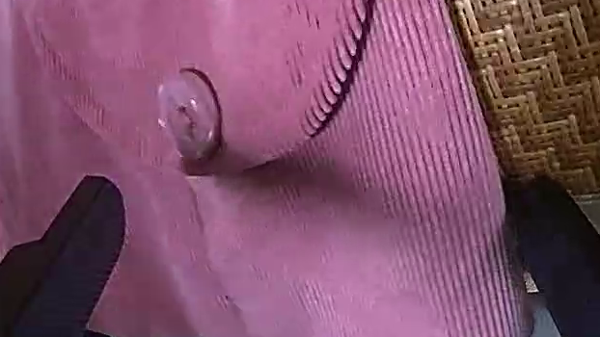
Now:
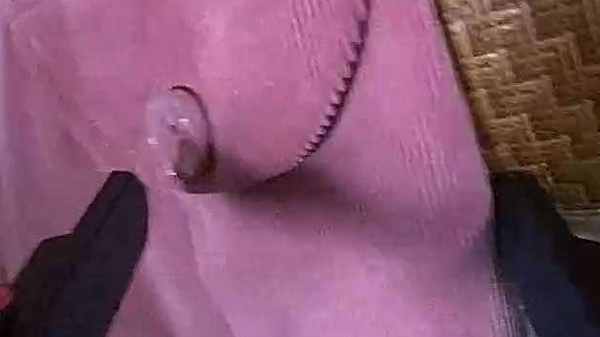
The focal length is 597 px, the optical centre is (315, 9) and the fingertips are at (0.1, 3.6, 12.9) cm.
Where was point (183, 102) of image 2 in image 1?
[192, 84]
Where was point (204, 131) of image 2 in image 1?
[213, 113]
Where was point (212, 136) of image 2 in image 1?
[220, 118]
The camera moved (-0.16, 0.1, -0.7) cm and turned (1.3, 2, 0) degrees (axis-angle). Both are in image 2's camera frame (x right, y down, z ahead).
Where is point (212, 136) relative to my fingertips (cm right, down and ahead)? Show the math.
Same point in image 1: (220, 118)
Lens distortion: small
Corrected for the turn = (220, 118) rotated by (-1.3, -2, 0) degrees = (198, 133)
Shift in x = 198 − 212 = -14 px
Pixels from centre = 198 − 315 = -117 px
Depth = (focal length × move right − pixels from centre × move ahead) ÷ shift = (597 × (-0.16) − (-117) × (-0.7)) ÷ (-14) = (-95.52 − 81.9) ÷ (-14) = -177.42 ÷ (-14) = 12.7 cm
Right of the camera = (x − centre x) × depth ÷ focal length = (212 − 315) × 12.7 ÷ 597 = -2.2 cm
Down from the camera = (y − centre y) × depth ÷ focal length = (136 − 9) × 12.7 ÷ 597 = 2.7 cm
From the fingertips = (right, down, depth) − fingertips = (-2.2, 2.7, 12.7) − (0.1, 3.6, 12.9) = (-2.3, -0.9, -0.2) cm
Between the fingers? maybe
